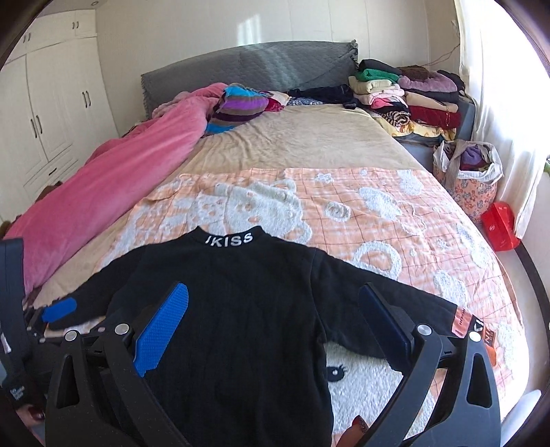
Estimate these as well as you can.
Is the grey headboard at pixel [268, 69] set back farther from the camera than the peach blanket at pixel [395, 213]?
Yes.
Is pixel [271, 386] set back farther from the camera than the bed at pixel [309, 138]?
No.
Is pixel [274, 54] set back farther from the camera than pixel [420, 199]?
Yes.
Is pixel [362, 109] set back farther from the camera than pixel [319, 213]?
Yes.
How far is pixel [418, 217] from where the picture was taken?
16.3 inches.
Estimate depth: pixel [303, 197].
19.8 inches.
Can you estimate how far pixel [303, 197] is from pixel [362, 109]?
50.3 inches.
